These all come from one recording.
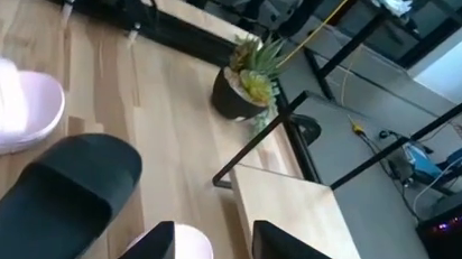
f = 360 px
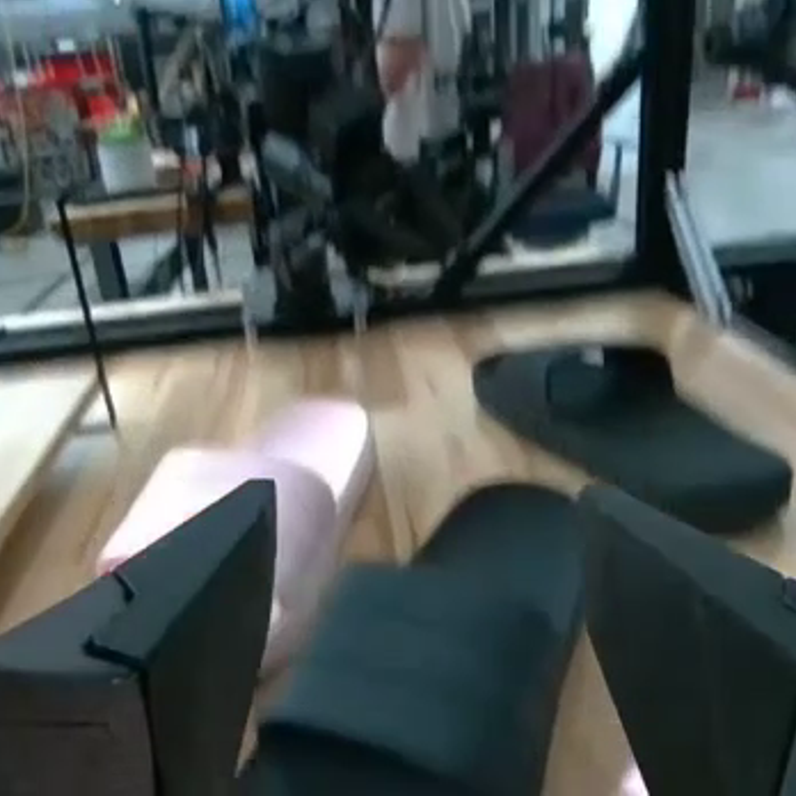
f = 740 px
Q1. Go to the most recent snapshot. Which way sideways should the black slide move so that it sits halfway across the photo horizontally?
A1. left

